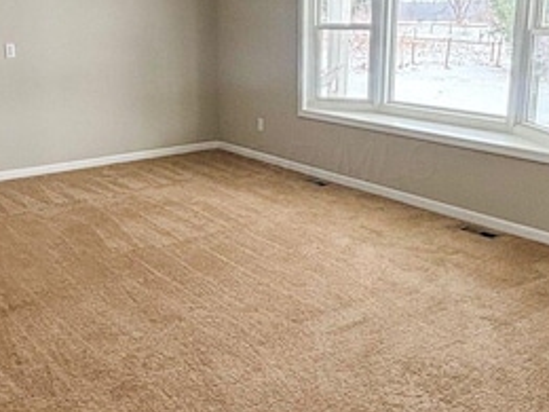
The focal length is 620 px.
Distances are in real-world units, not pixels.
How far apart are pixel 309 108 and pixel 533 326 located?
3160mm

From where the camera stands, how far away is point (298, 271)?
138 inches

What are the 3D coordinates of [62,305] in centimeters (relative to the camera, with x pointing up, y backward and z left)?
(-48, -316, 103)

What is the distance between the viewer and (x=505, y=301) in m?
3.11

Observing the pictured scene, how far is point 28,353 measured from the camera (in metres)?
2.72

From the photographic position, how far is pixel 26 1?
5.20 m

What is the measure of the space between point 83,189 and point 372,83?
255cm

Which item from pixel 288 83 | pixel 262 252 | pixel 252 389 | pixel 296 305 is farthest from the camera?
pixel 288 83

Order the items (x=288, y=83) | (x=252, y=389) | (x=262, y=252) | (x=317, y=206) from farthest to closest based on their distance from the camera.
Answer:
(x=288, y=83) → (x=317, y=206) → (x=262, y=252) → (x=252, y=389)

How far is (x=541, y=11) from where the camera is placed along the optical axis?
152 inches

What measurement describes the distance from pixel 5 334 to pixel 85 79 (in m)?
3.34

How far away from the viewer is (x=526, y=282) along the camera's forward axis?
10.9ft

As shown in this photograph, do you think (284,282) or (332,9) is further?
(332,9)

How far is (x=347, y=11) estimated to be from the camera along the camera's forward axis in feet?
17.2

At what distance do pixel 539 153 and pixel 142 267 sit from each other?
8.21ft

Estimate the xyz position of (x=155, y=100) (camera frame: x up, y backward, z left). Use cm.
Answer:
(106, -618, 117)

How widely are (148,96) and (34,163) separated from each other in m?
1.24

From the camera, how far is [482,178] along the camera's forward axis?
4186 mm

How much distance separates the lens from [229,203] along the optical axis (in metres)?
4.76

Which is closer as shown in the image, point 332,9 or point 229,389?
point 229,389

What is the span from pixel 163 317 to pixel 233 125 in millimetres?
3733

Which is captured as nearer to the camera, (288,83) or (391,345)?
(391,345)

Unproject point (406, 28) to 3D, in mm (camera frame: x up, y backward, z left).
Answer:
(1436, -4882, -1068)
